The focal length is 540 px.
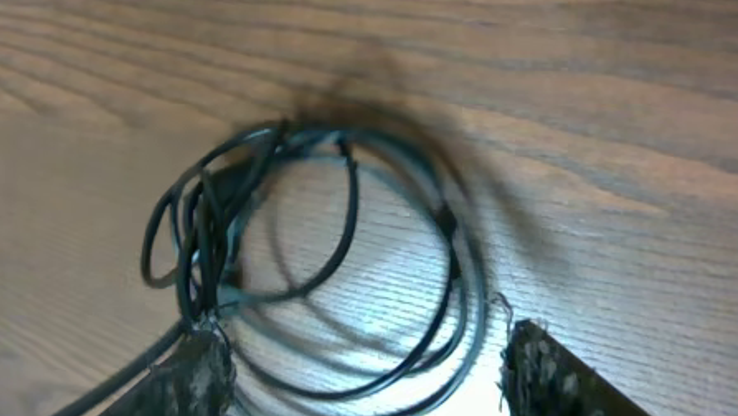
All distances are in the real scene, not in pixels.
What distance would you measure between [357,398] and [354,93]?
0.505 ft

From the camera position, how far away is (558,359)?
8.0 centimetres

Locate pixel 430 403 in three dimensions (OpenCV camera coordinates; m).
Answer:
(0.029, 0.094, 0.261)

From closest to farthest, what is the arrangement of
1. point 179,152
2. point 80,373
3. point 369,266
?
point 369,266, point 179,152, point 80,373

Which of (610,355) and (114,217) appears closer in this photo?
(610,355)

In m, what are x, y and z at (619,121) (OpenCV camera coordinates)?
(0.099, -0.035, 0.214)

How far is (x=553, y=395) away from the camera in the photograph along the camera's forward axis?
0.252ft

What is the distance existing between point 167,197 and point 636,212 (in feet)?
0.80

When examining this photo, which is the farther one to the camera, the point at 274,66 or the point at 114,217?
the point at 114,217

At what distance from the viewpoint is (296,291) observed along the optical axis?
0.931 ft

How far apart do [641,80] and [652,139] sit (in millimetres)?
24

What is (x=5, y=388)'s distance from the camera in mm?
400

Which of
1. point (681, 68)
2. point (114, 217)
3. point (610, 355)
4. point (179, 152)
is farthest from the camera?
point (114, 217)

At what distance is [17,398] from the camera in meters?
0.40

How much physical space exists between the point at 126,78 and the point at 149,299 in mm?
135

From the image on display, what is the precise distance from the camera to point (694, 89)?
202mm

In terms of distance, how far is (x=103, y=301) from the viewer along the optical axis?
345 millimetres

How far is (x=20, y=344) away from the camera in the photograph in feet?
1.27

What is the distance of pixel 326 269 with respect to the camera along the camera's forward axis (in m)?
0.28

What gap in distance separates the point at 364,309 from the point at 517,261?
3.13 inches

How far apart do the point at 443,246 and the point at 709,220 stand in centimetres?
10.5

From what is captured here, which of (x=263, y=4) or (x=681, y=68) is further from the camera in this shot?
(x=263, y=4)

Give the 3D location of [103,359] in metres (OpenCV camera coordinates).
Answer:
(-0.176, 0.100, 0.351)
